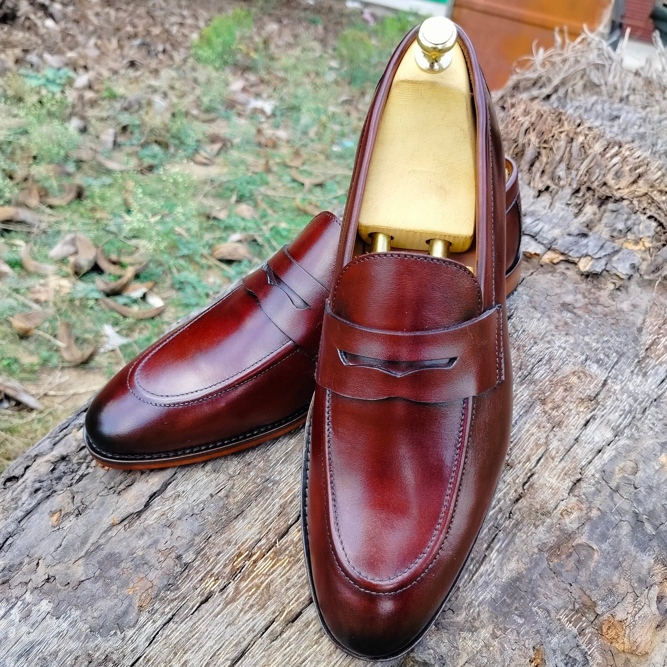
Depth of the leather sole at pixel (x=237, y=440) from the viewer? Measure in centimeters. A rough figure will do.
I'd estimate 48cm.
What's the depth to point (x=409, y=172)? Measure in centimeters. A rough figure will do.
I'd say 50cm.
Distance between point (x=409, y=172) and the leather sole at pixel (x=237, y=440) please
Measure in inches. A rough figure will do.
About 7in apart.
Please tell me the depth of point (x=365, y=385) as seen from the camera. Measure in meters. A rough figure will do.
Roughly 0.42m.
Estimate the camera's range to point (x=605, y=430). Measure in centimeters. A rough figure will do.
49cm from the camera.
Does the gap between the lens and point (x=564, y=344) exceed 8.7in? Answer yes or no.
yes
